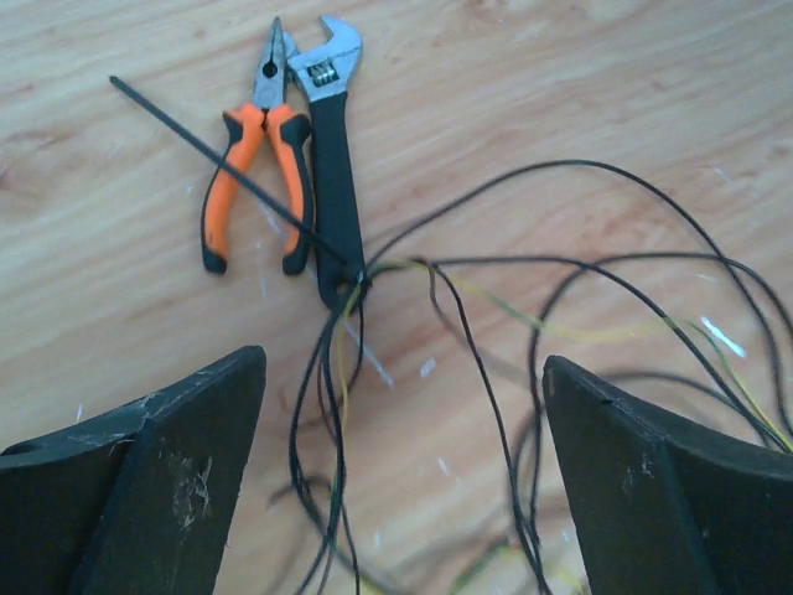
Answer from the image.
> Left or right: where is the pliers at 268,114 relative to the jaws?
Left
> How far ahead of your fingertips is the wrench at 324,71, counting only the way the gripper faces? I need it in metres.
About 0.204 meters
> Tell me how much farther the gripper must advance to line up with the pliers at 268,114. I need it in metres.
About 0.162 meters
